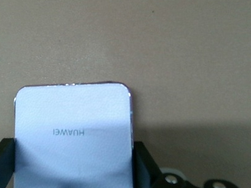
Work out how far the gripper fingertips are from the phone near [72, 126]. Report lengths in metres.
0.031

